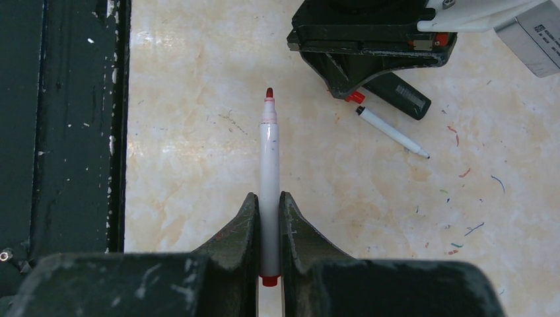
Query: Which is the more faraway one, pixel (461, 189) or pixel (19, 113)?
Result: pixel (461, 189)
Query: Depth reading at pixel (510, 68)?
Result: 29.9 cm
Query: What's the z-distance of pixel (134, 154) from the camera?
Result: 25.6 cm
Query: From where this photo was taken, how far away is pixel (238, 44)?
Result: 27.4 cm
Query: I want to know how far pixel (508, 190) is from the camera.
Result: 28.7 cm
